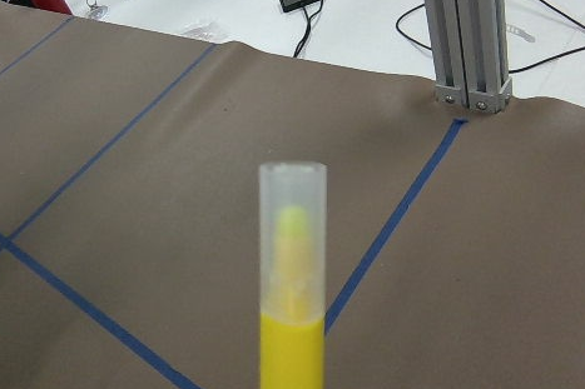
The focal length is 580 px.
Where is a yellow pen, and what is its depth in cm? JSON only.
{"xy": [292, 185], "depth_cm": 14.0}
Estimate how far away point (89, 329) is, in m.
0.55
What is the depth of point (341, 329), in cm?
46.4
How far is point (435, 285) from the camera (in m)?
0.46
